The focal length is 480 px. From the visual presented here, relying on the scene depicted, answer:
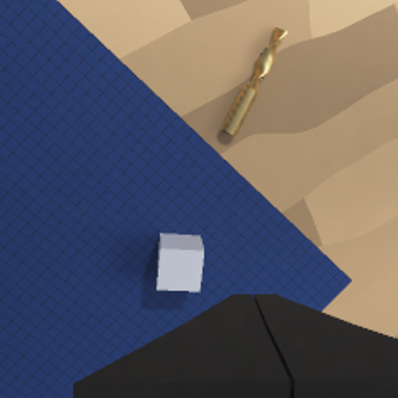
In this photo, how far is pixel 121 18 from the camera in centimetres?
31.9

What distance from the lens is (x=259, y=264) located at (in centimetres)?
37.8

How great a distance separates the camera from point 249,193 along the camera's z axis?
36.1cm

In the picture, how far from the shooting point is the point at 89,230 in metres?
0.36

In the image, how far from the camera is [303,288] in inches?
15.24
